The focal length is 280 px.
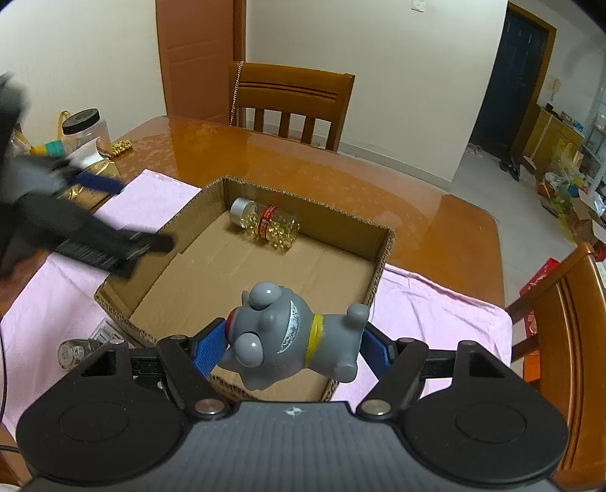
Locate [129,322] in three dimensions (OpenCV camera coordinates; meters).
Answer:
(-0.154, 0.058, 0.226)

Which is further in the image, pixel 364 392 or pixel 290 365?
pixel 364 392

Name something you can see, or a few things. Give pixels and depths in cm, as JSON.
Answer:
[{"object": "silver cap", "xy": [240, 212], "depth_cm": 36.7}, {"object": "black-lidded jar", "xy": [85, 129], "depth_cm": 41.1}, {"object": "blister pack", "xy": [106, 331], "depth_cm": 28.2}, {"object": "yellow collar", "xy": [314, 339], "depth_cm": 11.8}, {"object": "open cardboard box", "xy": [379, 263], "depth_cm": 30.4}]

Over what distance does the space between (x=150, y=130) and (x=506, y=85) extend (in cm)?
364.9

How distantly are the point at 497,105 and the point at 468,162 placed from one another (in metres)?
1.163

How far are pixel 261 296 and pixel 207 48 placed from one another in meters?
2.069

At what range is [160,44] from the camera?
1.061 meters

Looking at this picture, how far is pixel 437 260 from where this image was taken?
401 millimetres

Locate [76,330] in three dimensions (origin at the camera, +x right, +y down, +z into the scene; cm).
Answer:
(-29.0, 9.3, 28.2)

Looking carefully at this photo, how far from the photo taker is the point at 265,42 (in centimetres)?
163.9

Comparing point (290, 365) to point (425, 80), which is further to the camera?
point (425, 80)

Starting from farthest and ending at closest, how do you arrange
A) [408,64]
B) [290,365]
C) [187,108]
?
[187,108]
[408,64]
[290,365]

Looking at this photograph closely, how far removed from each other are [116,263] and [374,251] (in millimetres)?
303

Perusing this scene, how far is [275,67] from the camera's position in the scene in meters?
0.699

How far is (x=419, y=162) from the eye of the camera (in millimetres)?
1880

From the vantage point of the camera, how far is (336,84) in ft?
2.220

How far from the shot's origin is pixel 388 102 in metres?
1.653

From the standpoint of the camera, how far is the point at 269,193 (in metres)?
0.371
